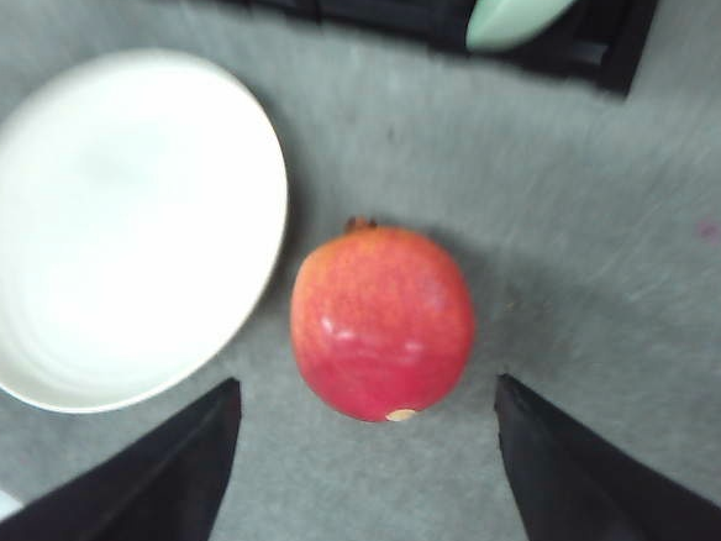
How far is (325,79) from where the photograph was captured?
31.7 centimetres

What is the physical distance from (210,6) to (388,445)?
28.4 centimetres

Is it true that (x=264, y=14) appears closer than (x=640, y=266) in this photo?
No

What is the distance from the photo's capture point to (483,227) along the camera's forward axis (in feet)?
0.90

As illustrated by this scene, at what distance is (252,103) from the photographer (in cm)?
29.8

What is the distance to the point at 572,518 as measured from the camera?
87mm

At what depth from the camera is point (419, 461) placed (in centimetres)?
25.5

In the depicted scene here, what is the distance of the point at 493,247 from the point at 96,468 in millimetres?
215

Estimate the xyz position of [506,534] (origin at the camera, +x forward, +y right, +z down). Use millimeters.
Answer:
(240, 62, 112)

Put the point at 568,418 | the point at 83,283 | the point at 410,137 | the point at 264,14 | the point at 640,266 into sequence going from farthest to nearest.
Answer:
the point at 264,14 > the point at 83,283 > the point at 410,137 > the point at 640,266 > the point at 568,418

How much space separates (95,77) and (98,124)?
0.03 meters

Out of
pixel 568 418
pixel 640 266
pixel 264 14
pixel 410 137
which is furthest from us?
pixel 264 14

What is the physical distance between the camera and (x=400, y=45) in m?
0.31

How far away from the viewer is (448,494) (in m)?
0.25

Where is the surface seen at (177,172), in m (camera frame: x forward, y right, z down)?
(0.323, -0.106, -0.057)

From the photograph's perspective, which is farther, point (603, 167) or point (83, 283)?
point (83, 283)

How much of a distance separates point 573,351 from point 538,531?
163 mm

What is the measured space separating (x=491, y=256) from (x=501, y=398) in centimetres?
15.5

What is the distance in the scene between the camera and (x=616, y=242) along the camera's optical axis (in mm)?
258

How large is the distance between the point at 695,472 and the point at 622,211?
115 mm

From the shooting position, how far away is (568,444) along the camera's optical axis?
0.306 feet

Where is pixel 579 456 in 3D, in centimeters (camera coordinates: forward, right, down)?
(8.9, 3.5, 2.9)
